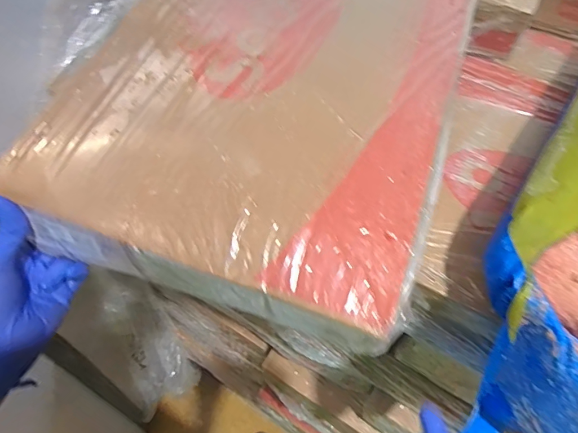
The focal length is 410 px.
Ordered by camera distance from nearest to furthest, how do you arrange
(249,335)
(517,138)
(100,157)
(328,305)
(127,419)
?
(328,305) < (100,157) < (517,138) < (249,335) < (127,419)

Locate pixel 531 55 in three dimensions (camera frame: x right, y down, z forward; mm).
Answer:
(433, -288, 676)

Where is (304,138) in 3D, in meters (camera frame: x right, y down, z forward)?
(0.014, -0.072, 0.365)

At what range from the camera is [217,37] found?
428mm

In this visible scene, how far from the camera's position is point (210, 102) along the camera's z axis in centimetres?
38.6

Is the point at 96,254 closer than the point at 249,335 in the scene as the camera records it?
Yes

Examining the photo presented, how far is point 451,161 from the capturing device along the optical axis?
0.50 metres

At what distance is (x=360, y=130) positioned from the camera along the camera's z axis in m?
0.37

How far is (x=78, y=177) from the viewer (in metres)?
0.36

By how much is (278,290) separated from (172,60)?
265mm

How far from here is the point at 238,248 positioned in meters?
0.33

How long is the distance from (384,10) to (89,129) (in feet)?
1.11

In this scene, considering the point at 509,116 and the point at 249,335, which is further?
the point at 249,335

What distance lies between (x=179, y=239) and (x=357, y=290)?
0.15m

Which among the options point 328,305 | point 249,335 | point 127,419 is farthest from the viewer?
point 127,419

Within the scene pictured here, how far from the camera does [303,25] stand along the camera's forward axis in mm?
427

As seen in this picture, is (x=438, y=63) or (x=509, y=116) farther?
(x=509, y=116)

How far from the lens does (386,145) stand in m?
0.36

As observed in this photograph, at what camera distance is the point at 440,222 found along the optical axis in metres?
0.44

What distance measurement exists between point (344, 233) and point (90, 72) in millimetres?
322

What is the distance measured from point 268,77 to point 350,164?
12.7 centimetres

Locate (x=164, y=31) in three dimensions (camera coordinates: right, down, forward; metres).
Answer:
(-0.139, -0.208, 0.444)

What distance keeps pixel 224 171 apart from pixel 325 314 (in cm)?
14.4
